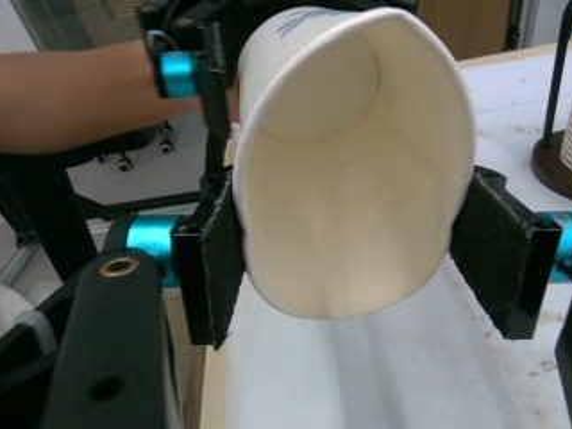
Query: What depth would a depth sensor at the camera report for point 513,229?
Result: 3.1 in
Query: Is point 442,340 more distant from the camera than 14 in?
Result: No
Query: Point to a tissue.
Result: No tissue visible
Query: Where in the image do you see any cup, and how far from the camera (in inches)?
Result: 351,179, 5.8 in
